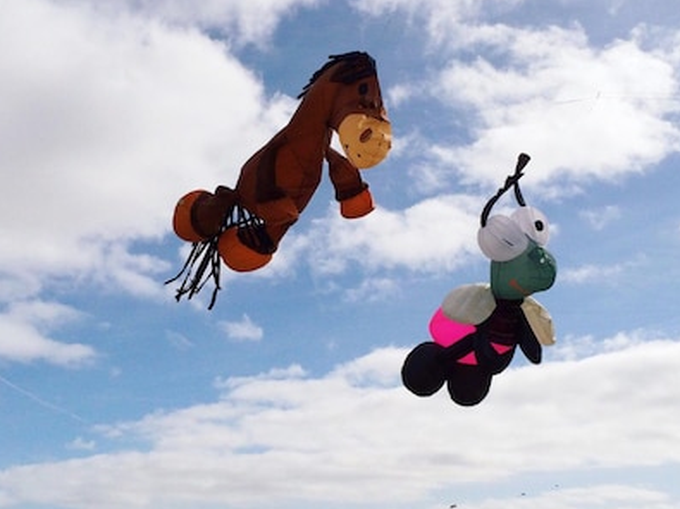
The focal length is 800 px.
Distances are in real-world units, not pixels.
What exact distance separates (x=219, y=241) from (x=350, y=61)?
1.78m

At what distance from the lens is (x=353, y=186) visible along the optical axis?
6.69 meters

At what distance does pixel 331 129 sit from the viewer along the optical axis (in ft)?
20.5

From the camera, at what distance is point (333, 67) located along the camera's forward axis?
617 cm

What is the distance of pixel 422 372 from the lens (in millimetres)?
7005

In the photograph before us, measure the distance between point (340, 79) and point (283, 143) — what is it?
670 mm

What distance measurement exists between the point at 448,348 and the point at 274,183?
214 centimetres

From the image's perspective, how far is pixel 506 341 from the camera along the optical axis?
6907 mm

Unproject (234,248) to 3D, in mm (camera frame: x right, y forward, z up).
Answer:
(-854, 6492, 50)

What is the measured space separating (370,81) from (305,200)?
108 cm

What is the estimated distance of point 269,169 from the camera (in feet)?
20.6

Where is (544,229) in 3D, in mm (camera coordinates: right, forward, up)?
(1579, 6250, 192)

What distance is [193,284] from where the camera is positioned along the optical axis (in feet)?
21.2

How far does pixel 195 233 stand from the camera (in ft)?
21.6

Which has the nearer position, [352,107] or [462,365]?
[352,107]

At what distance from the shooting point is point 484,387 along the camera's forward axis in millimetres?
7107

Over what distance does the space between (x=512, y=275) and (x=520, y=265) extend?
119mm

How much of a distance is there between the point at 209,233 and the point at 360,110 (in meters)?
1.62

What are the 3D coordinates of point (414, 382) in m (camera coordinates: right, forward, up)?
(0.65, 7.04, -1.13)
